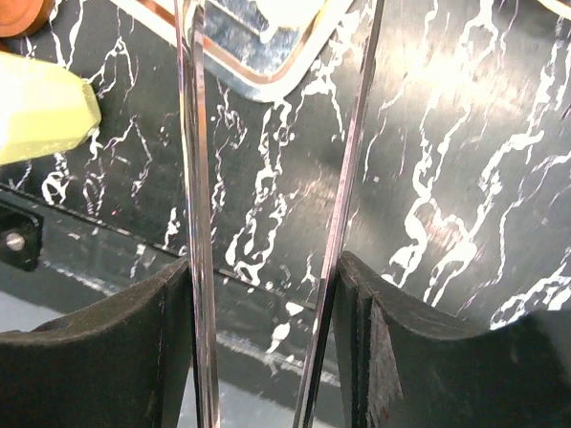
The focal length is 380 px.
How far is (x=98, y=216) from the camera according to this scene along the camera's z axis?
1.252 ft

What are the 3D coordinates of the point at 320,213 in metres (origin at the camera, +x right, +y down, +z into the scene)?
(0.031, 0.000, 0.333)

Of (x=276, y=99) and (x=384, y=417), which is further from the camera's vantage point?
(x=276, y=99)

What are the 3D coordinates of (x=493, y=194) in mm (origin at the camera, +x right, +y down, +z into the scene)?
(167, -16, 300)

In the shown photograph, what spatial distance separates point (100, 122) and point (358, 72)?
240 millimetres

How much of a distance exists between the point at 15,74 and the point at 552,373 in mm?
322

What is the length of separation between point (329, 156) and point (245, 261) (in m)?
0.13

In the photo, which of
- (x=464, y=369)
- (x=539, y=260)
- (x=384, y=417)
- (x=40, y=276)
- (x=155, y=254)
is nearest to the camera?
(x=464, y=369)

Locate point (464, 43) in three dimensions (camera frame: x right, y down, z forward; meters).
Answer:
(0.133, -0.127, 0.277)

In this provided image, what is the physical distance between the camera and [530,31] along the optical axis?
0.27m

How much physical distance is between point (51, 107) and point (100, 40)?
3.69 inches

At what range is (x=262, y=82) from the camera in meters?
0.31

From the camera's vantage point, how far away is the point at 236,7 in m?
0.30

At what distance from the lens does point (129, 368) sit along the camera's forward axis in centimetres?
7.1

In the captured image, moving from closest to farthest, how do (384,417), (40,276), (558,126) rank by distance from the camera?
1. (384,417)
2. (558,126)
3. (40,276)

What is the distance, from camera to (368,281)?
105 millimetres

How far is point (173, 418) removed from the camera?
0.10 meters

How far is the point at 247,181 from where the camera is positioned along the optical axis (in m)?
0.34

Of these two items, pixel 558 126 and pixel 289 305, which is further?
pixel 289 305

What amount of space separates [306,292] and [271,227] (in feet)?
0.23

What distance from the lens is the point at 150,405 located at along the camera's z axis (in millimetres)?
83

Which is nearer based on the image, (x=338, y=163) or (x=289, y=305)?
(x=338, y=163)

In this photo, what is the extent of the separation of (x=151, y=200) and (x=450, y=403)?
1.146 ft
